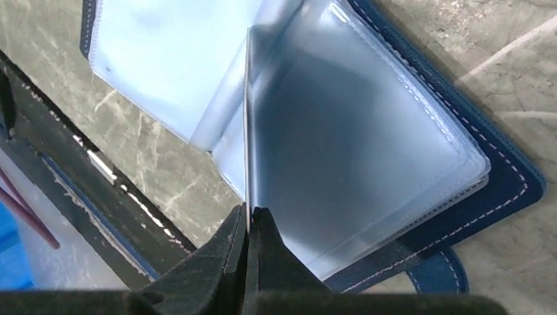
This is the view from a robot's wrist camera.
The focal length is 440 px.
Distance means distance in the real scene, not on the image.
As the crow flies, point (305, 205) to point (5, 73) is 29 cm.
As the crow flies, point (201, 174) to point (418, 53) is 13 cm.
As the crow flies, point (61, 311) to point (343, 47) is 11 cm.
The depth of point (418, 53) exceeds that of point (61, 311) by 9 cm.
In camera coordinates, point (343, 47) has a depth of 13 cm.
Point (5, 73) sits 33 cm from the camera.
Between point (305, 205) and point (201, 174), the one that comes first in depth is point (305, 205).
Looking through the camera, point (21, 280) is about 61 cm away.
